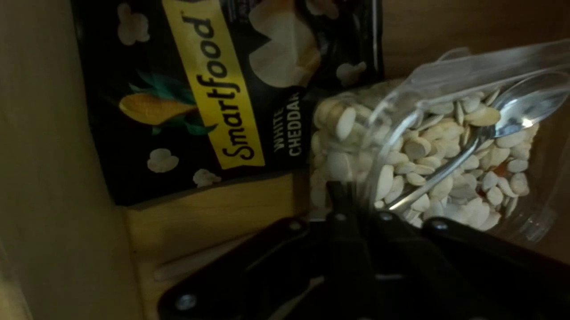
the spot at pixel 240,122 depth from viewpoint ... 17 cm.
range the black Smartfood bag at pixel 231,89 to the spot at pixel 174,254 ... 14 cm.
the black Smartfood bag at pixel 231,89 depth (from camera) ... 16 cm.
